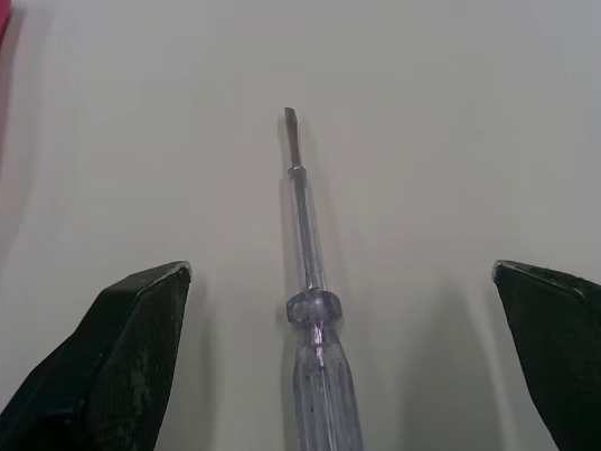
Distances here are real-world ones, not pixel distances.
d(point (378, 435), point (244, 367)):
3.5 centimetres.
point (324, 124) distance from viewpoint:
14.8 centimetres.
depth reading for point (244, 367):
10.7 centimetres.
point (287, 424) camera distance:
10.0 centimetres.
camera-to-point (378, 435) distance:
9.9 centimetres.
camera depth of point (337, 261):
12.1 centimetres.
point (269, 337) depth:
11.1 centimetres.
